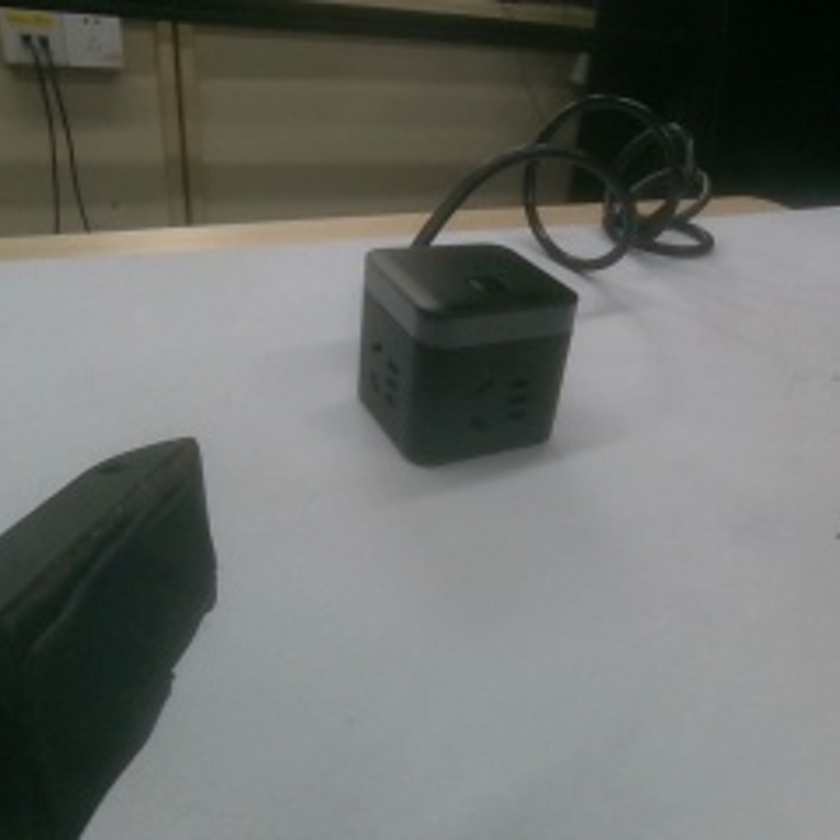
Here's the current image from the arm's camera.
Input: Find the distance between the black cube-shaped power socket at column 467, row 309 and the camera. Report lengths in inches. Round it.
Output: It's 9 in away.
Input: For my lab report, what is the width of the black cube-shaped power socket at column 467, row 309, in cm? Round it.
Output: About 7 cm across.
